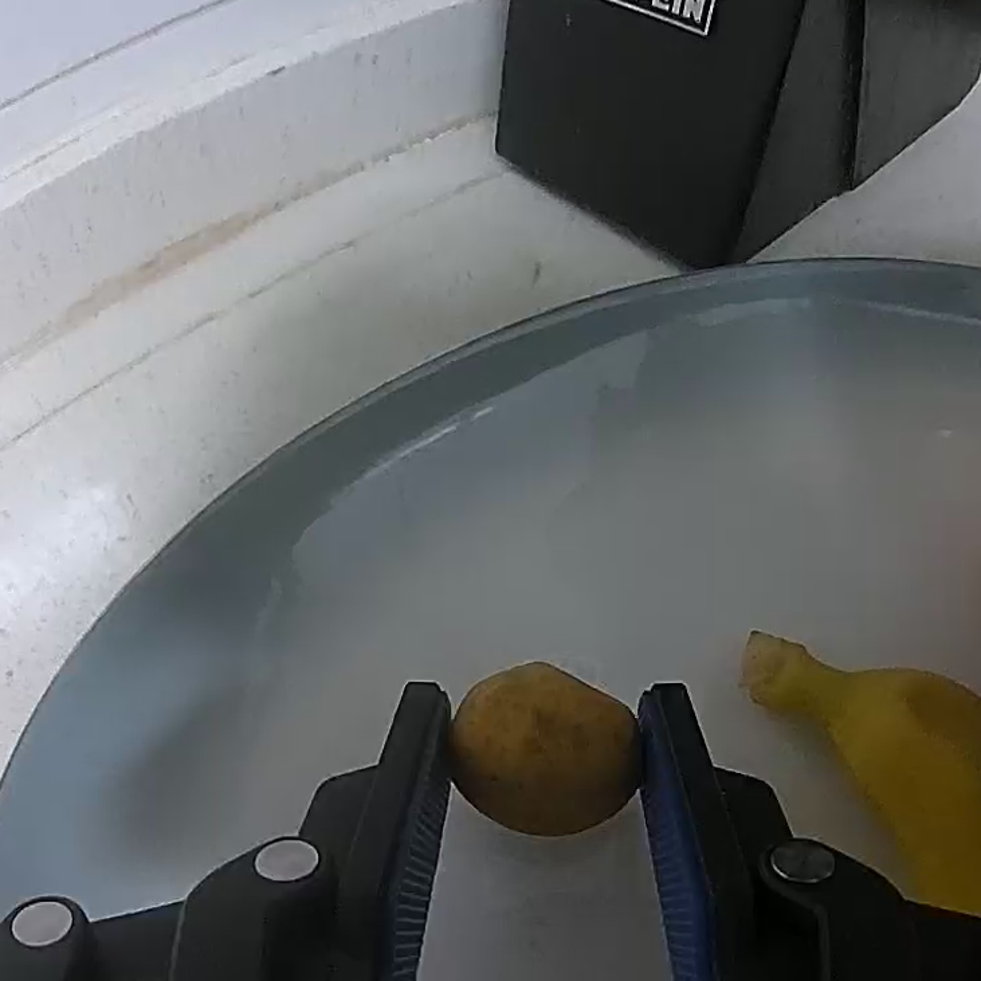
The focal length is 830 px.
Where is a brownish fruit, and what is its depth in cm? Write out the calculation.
Position in the image: (549, 758)
Edge pixels: (459, 708), (627, 799)
Size in pixels = √((627 − 459)² + (799 − 708)²) = 191 px
Actual size ≈ 2.7 cm
Depth = focal length × actual size ÷ size in pixels = 830 × 2.7 ÷ 191 = 11.7 cm
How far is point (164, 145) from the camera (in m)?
0.184
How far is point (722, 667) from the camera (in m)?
0.144
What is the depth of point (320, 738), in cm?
13.6
